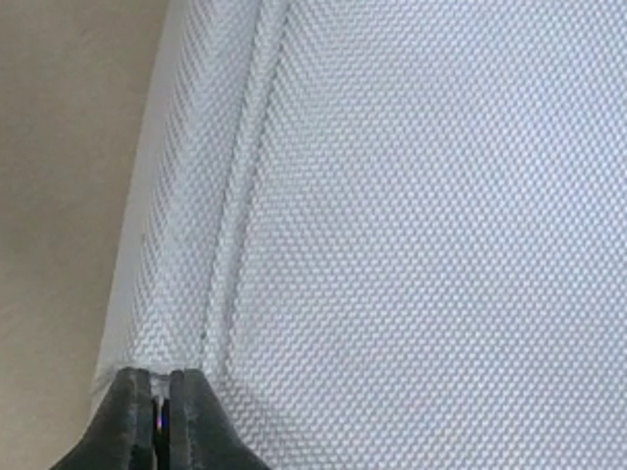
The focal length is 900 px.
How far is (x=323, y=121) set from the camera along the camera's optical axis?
0.548ft

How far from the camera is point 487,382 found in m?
0.161

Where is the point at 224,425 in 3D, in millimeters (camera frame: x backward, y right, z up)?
(-114, -12, -24)

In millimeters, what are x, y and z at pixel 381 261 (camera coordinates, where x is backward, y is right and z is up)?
(-163, 11, -5)

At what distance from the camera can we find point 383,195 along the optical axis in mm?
166

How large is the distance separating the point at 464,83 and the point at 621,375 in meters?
0.060

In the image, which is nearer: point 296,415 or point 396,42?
point 296,415

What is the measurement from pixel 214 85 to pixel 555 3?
7.1cm

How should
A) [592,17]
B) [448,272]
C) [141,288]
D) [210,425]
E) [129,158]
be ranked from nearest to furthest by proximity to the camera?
[210,425] < [141,288] < [448,272] < [592,17] < [129,158]

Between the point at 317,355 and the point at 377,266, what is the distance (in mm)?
20

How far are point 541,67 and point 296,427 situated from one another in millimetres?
84

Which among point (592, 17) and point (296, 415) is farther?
point (592, 17)

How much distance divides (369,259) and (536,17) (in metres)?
0.060

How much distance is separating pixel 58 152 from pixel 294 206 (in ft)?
0.337

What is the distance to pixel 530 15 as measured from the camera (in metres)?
0.183

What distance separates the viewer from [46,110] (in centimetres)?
24.0

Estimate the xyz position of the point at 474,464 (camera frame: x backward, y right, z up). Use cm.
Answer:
(-15.6, 2.7, -3.9)

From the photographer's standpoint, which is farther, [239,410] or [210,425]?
[239,410]

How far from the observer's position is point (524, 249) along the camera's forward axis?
0.558ft

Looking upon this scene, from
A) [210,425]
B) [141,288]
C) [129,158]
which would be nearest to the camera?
[210,425]

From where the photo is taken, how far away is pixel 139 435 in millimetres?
108

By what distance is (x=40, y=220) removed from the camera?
0.232 m

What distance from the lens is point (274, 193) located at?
16.0 cm
